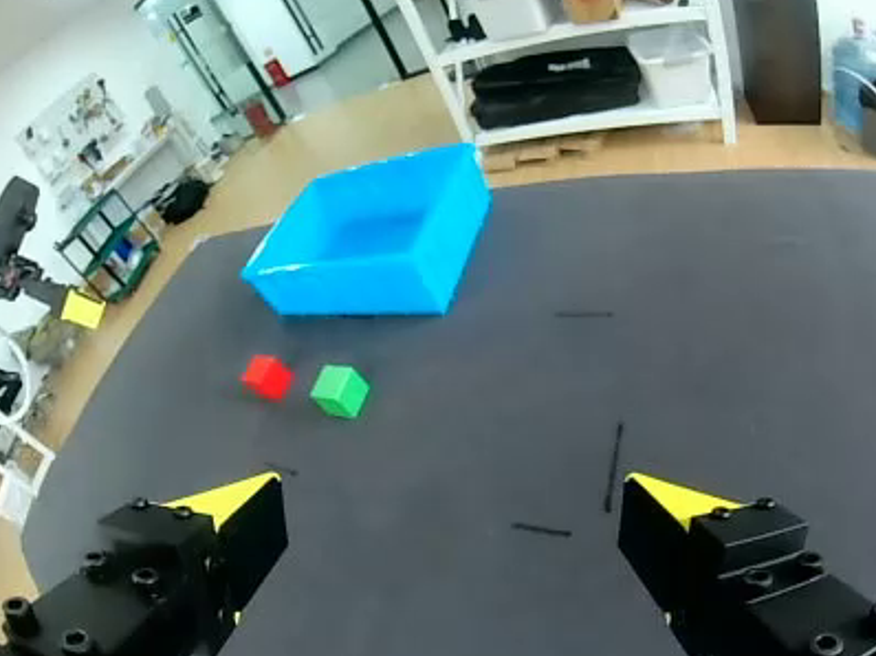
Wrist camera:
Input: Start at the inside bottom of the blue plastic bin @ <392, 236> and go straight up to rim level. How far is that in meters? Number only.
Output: 0.07
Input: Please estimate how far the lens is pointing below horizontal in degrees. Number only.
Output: 42
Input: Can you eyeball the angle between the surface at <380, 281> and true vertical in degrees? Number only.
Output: 2
